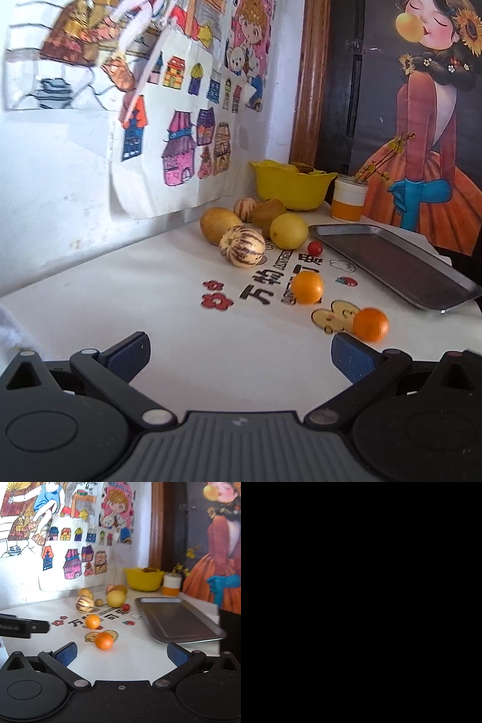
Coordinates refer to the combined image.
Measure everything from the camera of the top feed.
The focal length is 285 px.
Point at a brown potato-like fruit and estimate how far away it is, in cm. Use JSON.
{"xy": [220, 224], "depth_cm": 36.5}
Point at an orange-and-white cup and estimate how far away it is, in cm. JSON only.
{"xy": [348, 201], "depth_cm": 59.9}
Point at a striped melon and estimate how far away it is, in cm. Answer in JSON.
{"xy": [242, 245], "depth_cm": 31.3}
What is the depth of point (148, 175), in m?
0.327
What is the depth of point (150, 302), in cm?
23.5
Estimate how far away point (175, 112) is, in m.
0.335
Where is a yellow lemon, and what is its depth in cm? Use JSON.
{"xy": [289, 231], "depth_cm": 39.2}
